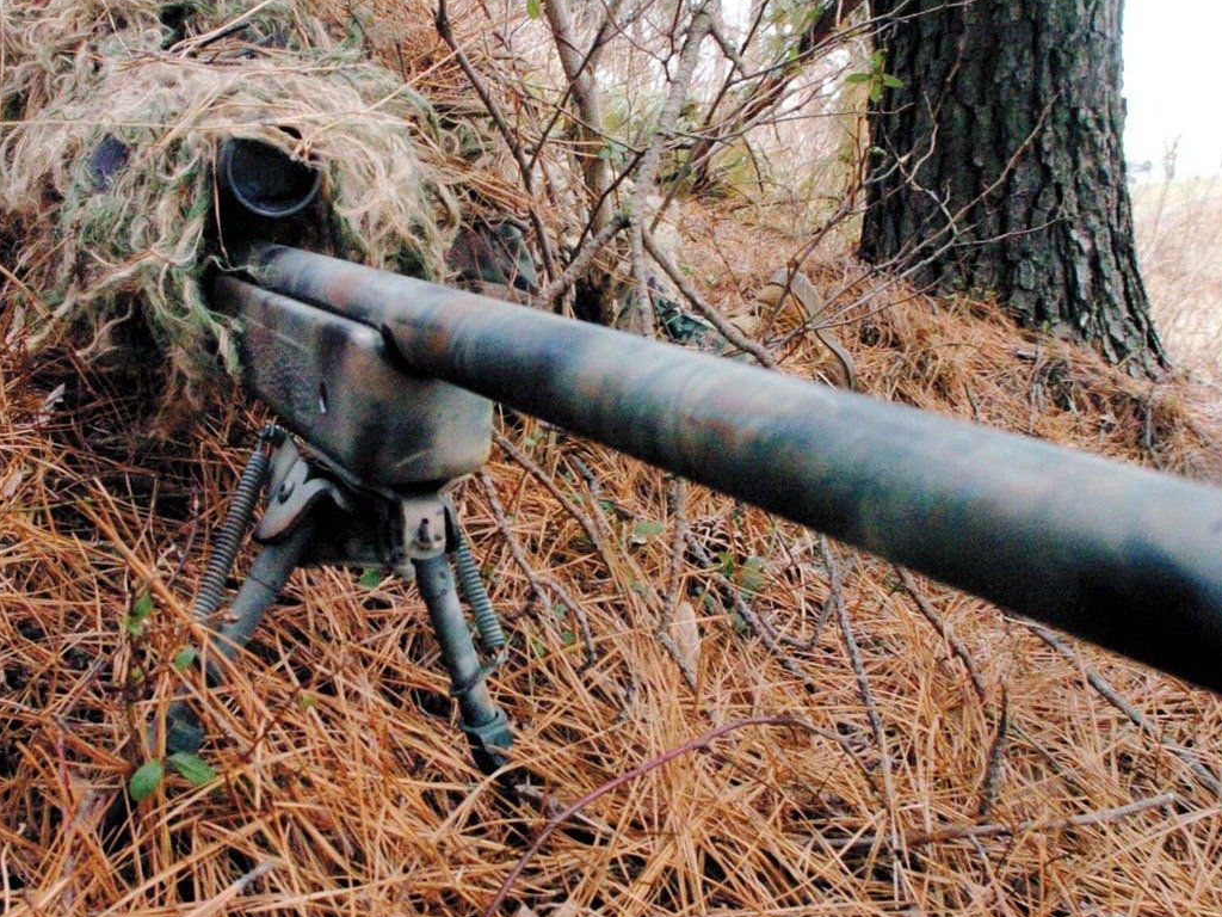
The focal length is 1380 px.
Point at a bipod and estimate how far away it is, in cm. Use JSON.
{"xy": [350, 541], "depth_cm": 61.0}
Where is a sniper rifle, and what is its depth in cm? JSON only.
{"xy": [827, 477], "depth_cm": 37.1}
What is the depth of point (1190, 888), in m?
0.66
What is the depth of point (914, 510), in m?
0.35
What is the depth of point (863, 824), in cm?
67.0
